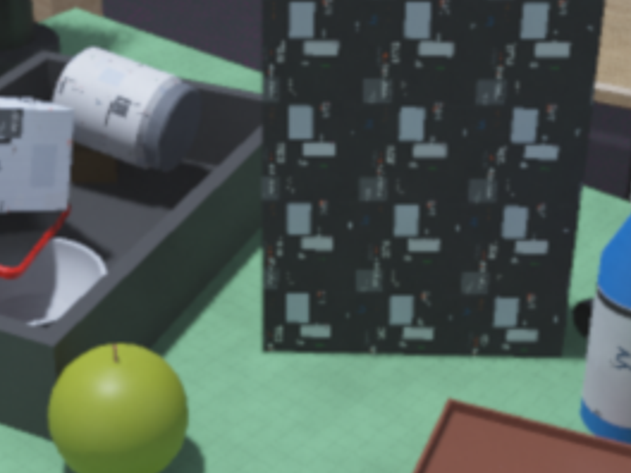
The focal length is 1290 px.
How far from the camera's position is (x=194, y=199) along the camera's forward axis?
92.6cm

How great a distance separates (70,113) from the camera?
92.0 cm

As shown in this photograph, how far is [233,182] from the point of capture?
96.9 centimetres

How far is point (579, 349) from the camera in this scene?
911 millimetres

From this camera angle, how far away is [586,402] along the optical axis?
0.834m

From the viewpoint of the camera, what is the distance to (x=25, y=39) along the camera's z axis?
1.264 metres

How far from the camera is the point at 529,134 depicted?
813 mm

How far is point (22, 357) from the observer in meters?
0.786
